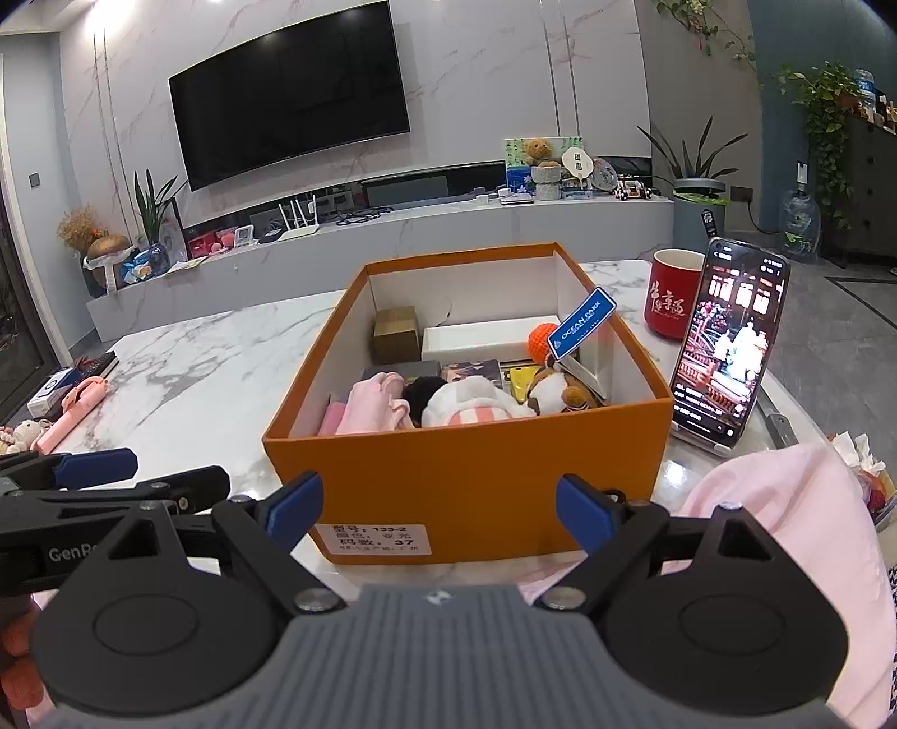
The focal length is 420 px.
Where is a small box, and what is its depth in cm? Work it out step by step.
Pixel: (397, 342)
Endpoints: (373, 338), (417, 332)
Apparent span = √((417 − 373)² + (338 − 332)²) = 44 px
Physical span ≈ 4.6 cm
Depth = focal length × physical span / apparent span = 420 × 4.6 / 44 = 43.9 cm
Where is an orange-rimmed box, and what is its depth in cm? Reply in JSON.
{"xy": [477, 487], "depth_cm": 21.9}
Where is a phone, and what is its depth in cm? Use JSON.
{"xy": [736, 314], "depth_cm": 26.5}
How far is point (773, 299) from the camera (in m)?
0.239
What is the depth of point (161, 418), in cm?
46.3
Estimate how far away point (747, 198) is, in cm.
178.8
